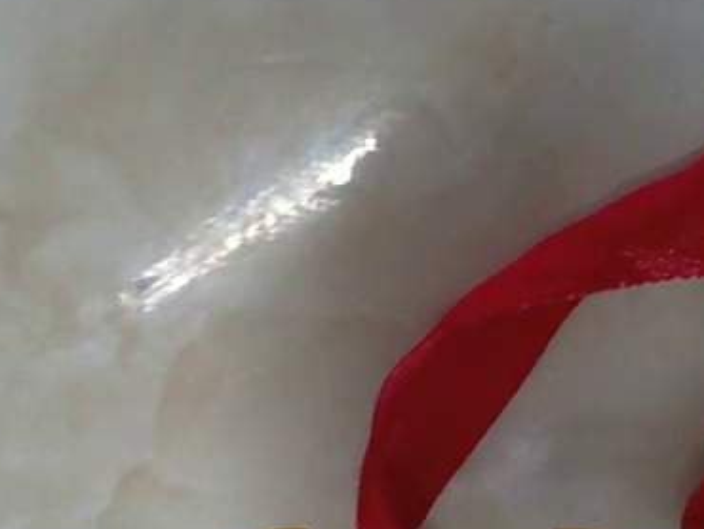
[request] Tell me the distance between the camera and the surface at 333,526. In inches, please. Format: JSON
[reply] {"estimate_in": 4.4}
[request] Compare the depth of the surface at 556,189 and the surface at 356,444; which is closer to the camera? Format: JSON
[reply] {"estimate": "surface at 556,189"}
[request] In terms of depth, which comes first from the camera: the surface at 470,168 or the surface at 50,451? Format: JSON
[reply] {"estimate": "surface at 470,168"}
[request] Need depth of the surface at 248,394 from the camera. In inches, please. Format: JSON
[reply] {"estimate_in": 4.2}
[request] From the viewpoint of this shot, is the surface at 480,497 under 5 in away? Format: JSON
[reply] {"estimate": true}
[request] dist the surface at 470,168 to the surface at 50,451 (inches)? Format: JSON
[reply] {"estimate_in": 3.2}
